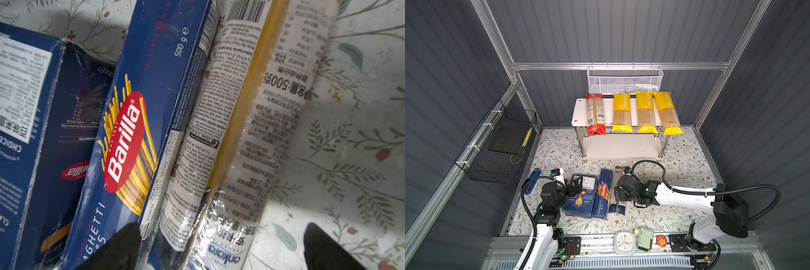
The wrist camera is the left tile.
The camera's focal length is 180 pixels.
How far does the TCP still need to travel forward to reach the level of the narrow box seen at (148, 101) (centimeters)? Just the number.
7.9
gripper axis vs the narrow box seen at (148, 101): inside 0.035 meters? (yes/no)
No
